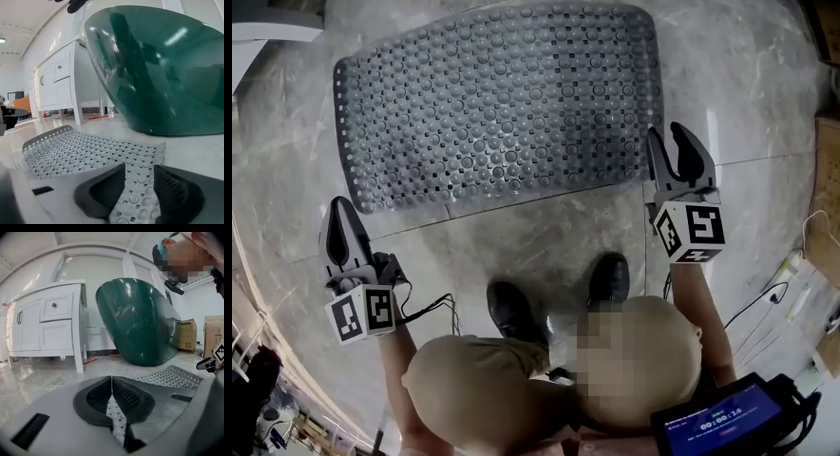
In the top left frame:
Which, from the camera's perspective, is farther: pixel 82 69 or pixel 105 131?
pixel 82 69

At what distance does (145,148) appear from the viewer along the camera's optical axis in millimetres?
289

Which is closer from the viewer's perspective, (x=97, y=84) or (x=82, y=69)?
(x=82, y=69)

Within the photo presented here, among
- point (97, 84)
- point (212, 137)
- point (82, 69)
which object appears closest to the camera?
point (212, 137)

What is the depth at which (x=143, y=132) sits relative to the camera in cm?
42.4

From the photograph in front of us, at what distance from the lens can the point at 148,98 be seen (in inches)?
12.84

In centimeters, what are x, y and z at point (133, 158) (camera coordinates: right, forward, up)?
(6.3, 24.4, -15.1)

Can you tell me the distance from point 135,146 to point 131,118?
0.17m

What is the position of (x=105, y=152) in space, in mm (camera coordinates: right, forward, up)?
(-28, 304, -150)

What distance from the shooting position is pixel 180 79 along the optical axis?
0.797 feet

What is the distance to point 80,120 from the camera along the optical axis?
2.543ft

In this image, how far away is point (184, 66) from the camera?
0.22 metres

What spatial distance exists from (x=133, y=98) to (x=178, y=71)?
216mm

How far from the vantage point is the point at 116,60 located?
34.4 centimetres

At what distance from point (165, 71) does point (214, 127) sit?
39.3 centimetres

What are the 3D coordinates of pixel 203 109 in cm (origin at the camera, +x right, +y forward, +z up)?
(38.4, 23.4, 2.3)

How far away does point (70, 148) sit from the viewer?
0.37 meters

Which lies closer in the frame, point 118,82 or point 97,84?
point 118,82

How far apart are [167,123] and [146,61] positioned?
0.890 ft

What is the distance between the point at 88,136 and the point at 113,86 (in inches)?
11.72

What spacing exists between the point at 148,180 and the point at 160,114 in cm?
26.3

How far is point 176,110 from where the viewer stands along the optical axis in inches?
11.18

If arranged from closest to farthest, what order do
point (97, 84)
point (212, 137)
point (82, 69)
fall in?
point (212, 137)
point (82, 69)
point (97, 84)
